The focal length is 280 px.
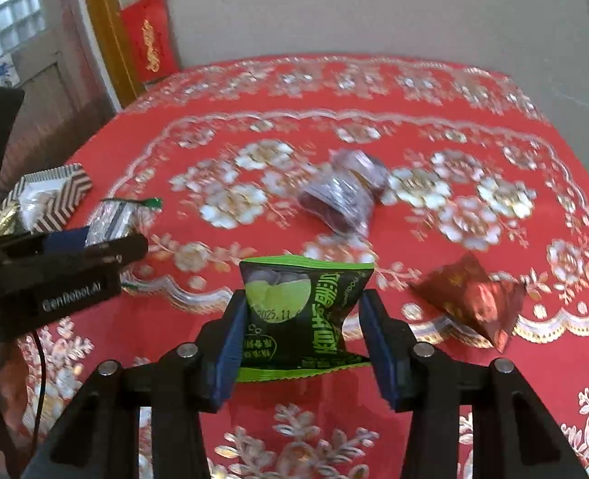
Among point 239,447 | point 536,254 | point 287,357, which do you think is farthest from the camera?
point 536,254

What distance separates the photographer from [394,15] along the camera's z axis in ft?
1.370

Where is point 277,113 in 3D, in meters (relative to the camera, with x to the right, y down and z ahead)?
(-0.023, -0.166, 0.344)

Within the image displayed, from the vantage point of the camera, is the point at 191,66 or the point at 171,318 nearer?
the point at 171,318

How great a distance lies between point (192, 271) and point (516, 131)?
1.381 feet

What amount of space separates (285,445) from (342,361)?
0.235 ft

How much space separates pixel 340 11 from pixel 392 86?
257 millimetres

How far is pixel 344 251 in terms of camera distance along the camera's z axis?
19.8 centimetres

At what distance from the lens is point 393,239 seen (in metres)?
0.198

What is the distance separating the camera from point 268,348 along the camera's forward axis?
0.102m

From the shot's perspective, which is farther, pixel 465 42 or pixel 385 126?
pixel 465 42

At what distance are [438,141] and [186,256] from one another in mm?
279

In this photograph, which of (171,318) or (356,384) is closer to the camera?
(356,384)

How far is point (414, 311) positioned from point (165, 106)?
510 mm

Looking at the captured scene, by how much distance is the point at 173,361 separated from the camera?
7.1 cm

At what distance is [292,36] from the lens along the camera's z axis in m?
0.511

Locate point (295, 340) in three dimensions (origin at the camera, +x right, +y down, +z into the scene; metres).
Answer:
(0.000, 0.038, 0.101)

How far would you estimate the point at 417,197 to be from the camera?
221 millimetres

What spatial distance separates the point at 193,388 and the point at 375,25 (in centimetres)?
65.3

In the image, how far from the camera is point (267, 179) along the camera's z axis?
258 mm

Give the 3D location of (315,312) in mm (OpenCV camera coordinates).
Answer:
(8, 28, 105)

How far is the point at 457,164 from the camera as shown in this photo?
0.241 metres

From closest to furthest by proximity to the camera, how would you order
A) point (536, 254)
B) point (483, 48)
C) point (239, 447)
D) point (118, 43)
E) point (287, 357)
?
point (287, 357), point (239, 447), point (536, 254), point (483, 48), point (118, 43)
